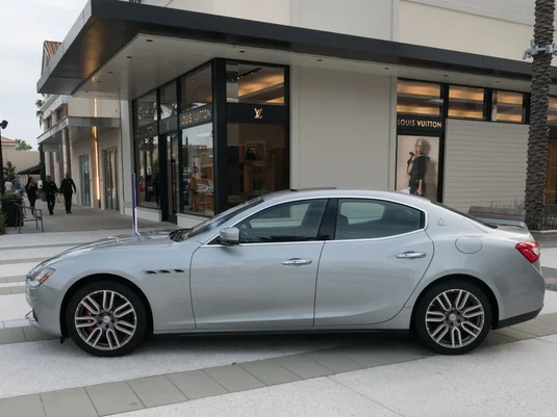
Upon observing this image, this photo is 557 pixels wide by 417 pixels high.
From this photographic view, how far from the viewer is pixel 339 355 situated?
14.8 ft

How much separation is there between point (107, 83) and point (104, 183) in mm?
9331

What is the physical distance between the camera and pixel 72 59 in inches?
481

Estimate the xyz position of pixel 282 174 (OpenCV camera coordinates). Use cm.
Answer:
(12, -98, 1352)

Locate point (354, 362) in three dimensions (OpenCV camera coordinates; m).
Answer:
(0.70, 1.41, 4.34)

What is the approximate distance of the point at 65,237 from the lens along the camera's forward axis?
12624mm

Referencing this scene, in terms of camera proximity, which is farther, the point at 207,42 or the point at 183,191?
the point at 183,191

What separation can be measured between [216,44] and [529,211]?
8.67 meters

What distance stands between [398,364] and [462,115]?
14.4 meters

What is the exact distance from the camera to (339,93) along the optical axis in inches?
555

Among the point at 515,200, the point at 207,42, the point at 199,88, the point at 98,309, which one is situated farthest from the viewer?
the point at 515,200

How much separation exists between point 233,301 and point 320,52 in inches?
359

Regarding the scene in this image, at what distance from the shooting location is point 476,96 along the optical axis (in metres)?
17.2

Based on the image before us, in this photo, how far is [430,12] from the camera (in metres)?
15.2

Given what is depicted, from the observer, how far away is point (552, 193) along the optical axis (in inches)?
783

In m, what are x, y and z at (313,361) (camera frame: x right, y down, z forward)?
(0.33, 1.41, 4.36)

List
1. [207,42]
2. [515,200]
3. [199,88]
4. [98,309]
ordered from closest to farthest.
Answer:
1. [98,309]
2. [207,42]
3. [199,88]
4. [515,200]

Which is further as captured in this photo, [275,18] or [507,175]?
[507,175]

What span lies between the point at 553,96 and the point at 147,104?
53.6ft

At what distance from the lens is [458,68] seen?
46.0ft

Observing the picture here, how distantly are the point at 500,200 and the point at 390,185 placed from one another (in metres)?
5.31

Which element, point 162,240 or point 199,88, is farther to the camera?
point 199,88

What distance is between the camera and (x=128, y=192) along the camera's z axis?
20125 mm
